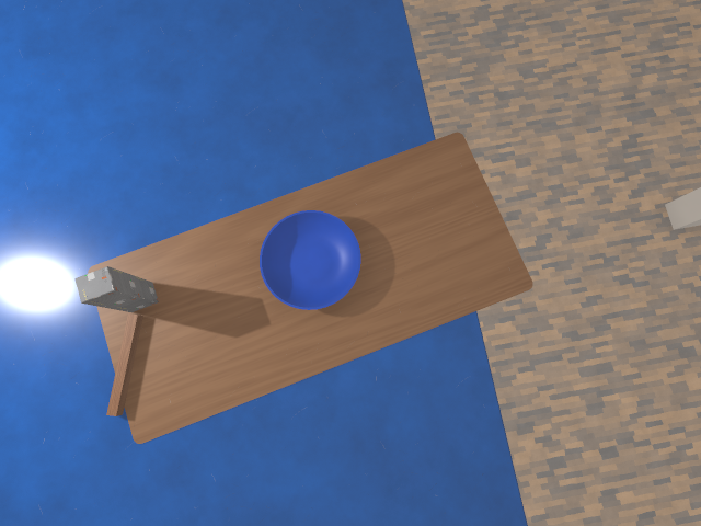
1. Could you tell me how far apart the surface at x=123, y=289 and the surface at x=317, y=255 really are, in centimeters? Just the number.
24.6
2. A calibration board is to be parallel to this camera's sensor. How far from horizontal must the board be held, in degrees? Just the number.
11
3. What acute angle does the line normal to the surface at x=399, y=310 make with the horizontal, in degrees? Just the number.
90
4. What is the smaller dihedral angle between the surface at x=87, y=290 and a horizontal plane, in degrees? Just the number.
0
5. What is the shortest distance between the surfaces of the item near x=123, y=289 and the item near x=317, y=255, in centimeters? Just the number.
15.0
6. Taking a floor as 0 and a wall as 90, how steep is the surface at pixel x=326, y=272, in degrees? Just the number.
0
